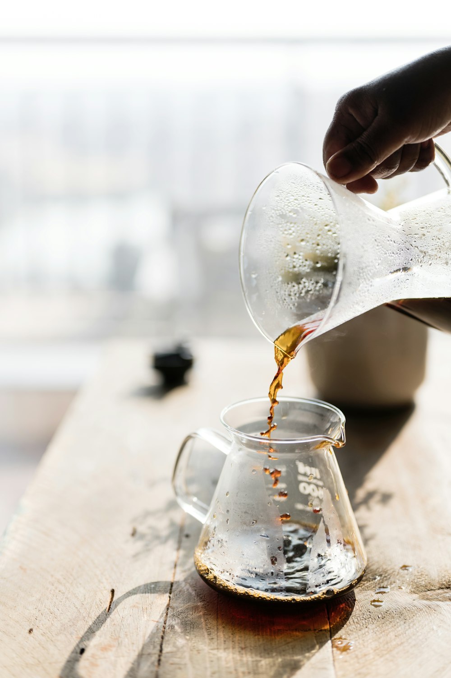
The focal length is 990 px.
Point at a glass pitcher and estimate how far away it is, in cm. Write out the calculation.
Location: (277, 505)
Edge pixels: (260, 399), (289, 601)
Span in pixels = sqrt((289 - 260)^2 + (601 - 399)^2) = 204 px
Real span ≈ 11.9 cm
Distance = focal length * real span / span in pixels = 990 * 11.9 / 204 = 57.8 cm
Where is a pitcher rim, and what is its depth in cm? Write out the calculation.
Location: (283, 440)
Edge pixels: (219, 418), (344, 422)
Span in pixels = sqrt((344 - 219)^2 + (422 - 418)^2) = 125 px
Real span ≈ 7.4 cm
Distance = focal length * real span / span in pixels = 990 * 7.4 / 125 = 58.6 cm
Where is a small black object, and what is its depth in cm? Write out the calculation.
Location: (173, 364)
Edge pixels: (163, 377), (188, 348)
Span in pixels = sqrt((188 - 163)^2 + (377 - 348)^2) = 38 px
Real span ≈ 4.2 cm
Distance = focal length * real span / span in pixels = 990 * 4.2 / 38 = 109.4 cm
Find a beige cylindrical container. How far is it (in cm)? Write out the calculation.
Location: (370, 360)
Edge pixels: (312, 375), (426, 345)
Span in pixels = sqrt((426 - 312)^2 + (375 - 345)^2) = 118 px
Real span ≈ 10.2 cm
Distance = focal length * real span / span in pixels = 990 * 10.2 / 118 = 85.6 cm
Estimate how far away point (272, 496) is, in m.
0.583
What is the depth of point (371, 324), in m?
0.849
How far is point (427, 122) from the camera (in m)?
0.621
